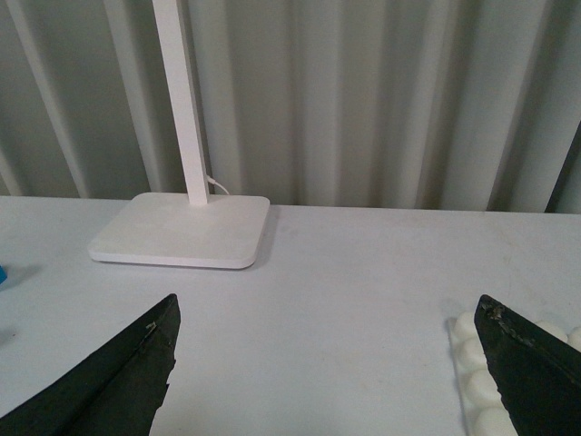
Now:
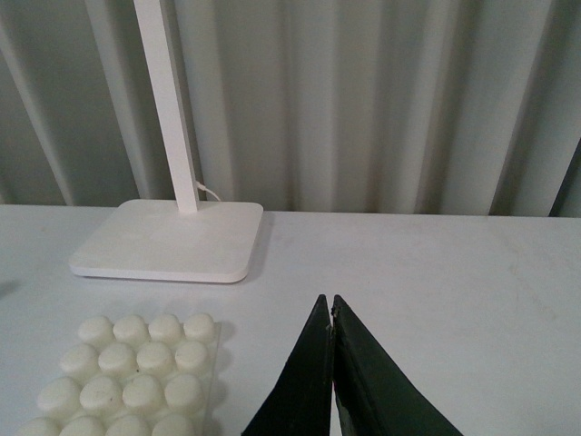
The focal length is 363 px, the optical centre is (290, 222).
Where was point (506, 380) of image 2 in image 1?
hidden
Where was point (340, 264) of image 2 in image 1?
[343, 254]
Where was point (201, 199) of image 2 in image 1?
[210, 192]
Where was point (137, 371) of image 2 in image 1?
hidden
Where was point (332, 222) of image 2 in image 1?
[336, 216]
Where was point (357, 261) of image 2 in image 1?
[359, 251]
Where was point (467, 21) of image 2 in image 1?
[465, 24]
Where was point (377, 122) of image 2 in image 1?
[379, 120]
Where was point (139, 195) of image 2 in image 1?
[150, 189]
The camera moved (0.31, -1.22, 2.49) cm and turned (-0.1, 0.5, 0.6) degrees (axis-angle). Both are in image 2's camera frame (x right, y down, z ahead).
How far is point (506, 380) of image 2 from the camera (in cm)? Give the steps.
Match in image 1: hidden, so can't triangulate
Estimated depth: about 29.4 cm
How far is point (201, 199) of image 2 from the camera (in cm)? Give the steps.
Match in image 1: (210, 192)
Lens distortion: small
Corrected for the turn = (210, 192) rotated by (0.1, -0.5, -0.6) degrees = (206, 192)
Shift in y = 192 - 199 = -7 px, too small to triangulate
Estimated depth: about 56.5 cm
